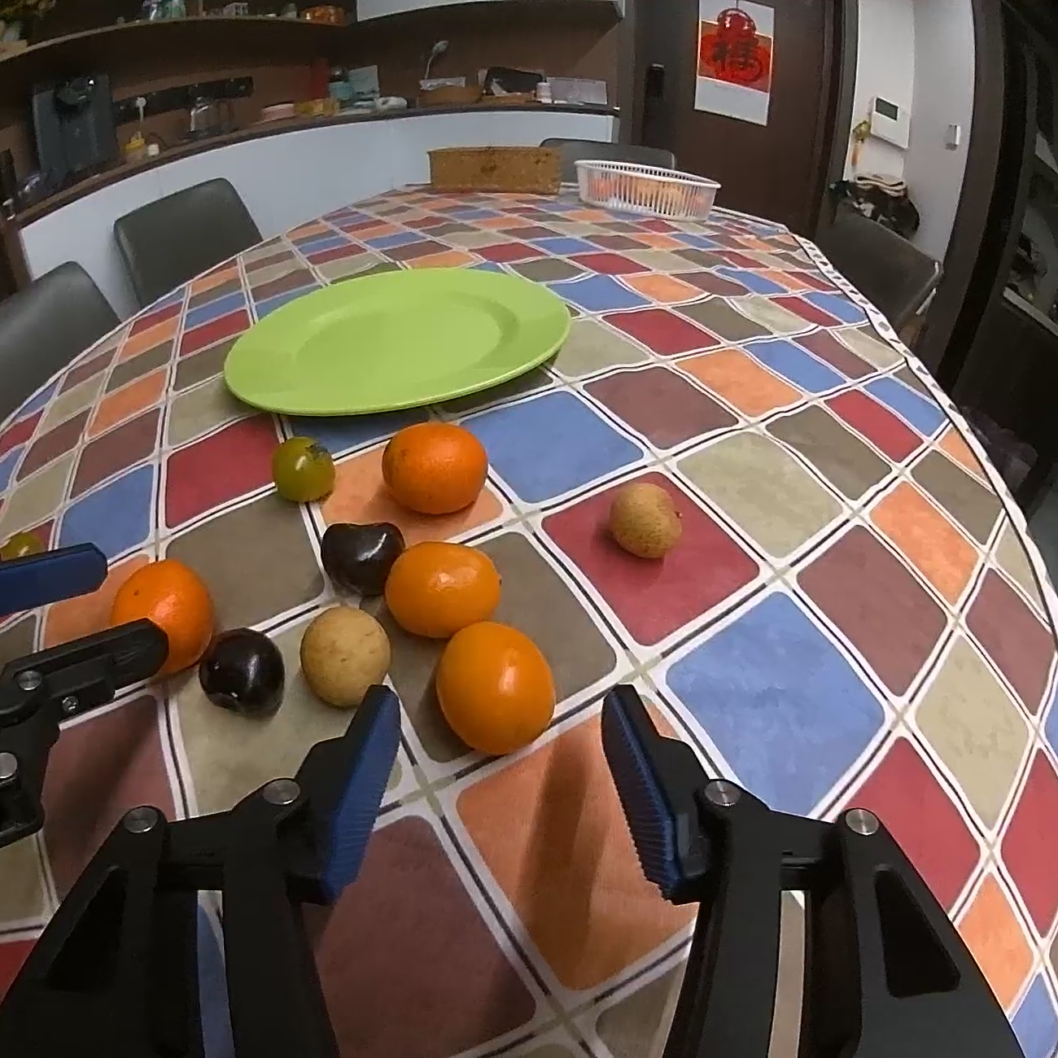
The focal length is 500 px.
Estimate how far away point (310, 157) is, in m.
1.130
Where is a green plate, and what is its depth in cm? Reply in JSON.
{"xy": [391, 339], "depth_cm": 30.0}
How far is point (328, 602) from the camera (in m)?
0.173
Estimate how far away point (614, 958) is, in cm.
9.8
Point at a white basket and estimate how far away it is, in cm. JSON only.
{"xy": [613, 185], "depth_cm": 64.5}
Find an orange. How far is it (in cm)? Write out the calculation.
Location: (495, 688)
Edge pixels: (465, 628), (524, 746)
Size in pixels = sqrt((524 - 465)**2 + (746 - 628)**2) = 132 px
True size ~ 3.6 cm
Distance from the camera = focal length * true size / size in pixels = 500 * 3.6 / 132 = 13.6 cm
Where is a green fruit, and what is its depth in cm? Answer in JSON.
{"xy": [300, 465], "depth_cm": 19.2}
